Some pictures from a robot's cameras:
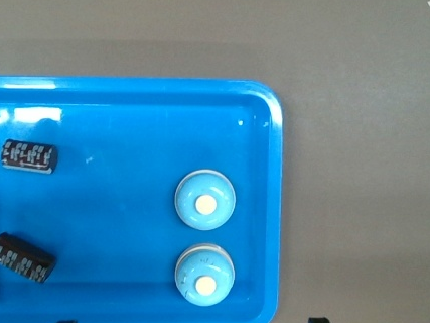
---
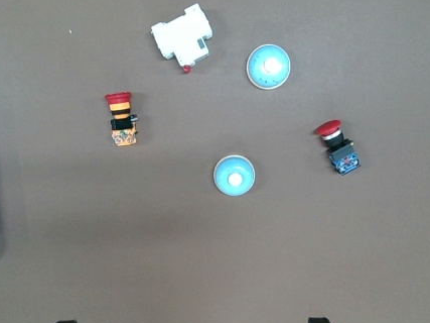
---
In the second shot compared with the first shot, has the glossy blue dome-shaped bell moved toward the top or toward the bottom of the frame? Toward the top
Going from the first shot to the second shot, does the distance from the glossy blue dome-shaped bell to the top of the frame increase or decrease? Decrease
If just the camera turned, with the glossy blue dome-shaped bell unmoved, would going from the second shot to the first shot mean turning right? Yes
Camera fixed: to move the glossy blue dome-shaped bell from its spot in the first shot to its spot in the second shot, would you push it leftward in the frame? No
